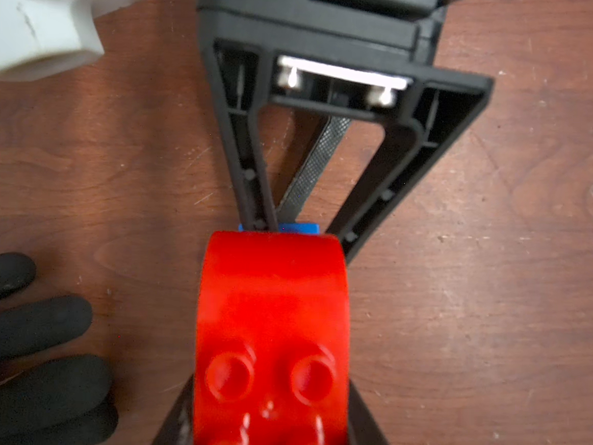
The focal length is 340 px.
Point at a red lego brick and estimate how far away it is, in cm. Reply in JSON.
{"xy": [273, 308], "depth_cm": 7.7}
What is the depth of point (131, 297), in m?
0.17
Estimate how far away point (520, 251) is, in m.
0.17
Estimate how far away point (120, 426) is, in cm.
17.2
